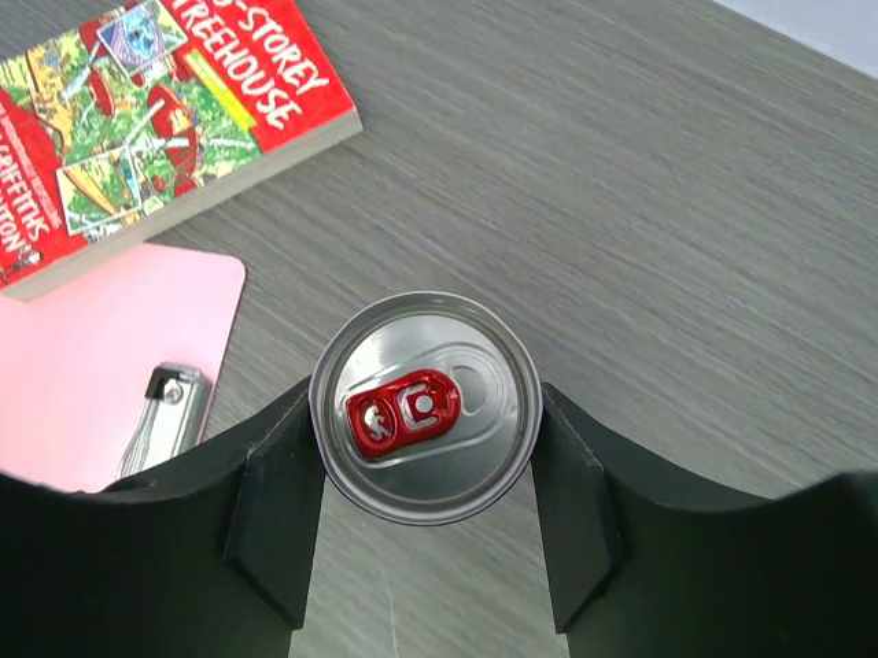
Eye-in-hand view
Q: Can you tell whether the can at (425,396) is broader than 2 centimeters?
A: yep
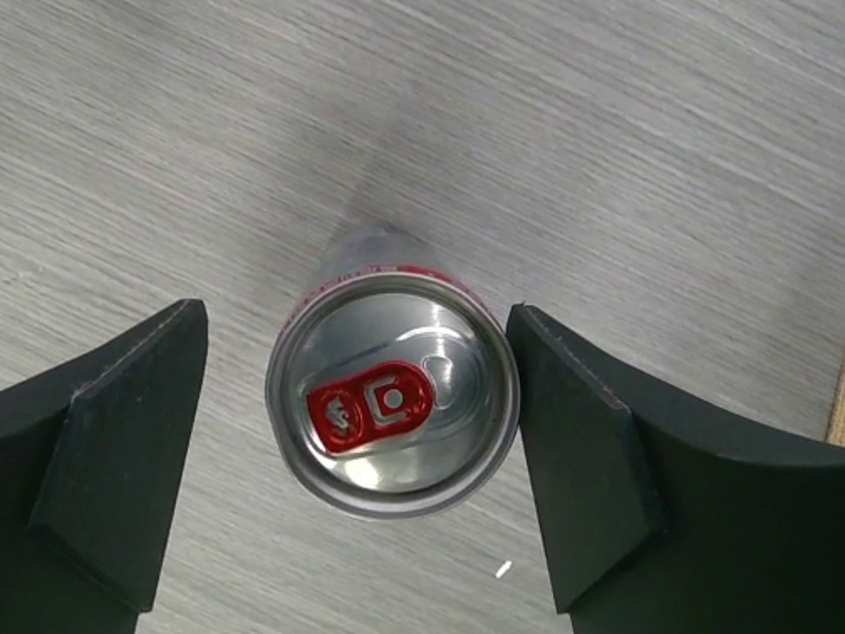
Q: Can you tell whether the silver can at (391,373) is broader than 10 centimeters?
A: nope
